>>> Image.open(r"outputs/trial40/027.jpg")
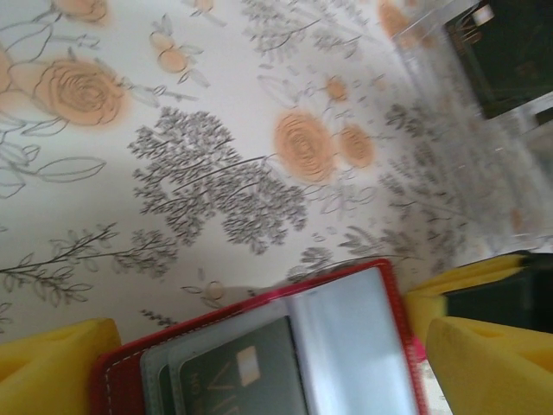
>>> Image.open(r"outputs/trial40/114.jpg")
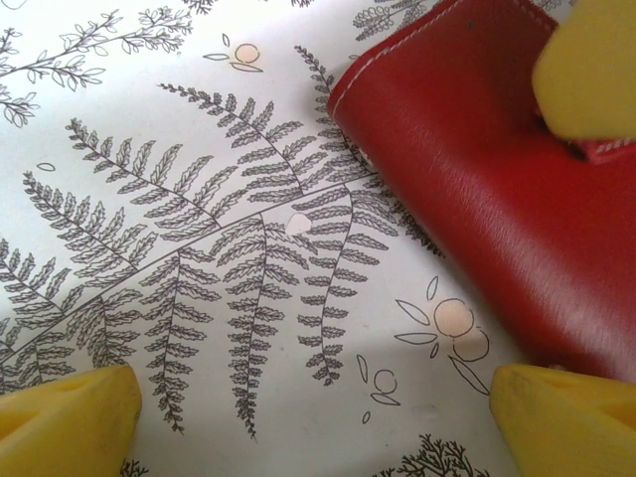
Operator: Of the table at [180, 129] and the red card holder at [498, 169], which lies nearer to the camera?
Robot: The red card holder.
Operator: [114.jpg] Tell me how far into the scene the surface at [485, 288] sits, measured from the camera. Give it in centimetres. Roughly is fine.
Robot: Approx. 9 centimetres.
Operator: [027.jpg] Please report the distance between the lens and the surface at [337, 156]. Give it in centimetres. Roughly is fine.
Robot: Approx. 20 centimetres.
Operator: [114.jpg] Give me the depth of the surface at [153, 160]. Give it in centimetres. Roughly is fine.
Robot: Approx. 11 centimetres.
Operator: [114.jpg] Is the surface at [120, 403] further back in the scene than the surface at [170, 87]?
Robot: No.
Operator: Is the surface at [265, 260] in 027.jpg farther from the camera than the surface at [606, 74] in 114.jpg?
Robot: Yes.
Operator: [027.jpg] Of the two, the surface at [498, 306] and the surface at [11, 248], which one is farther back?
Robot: The surface at [498, 306].
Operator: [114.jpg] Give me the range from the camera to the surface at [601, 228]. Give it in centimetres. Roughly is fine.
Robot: Approx. 9 centimetres.
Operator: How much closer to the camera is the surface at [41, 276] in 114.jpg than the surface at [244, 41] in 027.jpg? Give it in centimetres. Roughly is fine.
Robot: 7 centimetres.
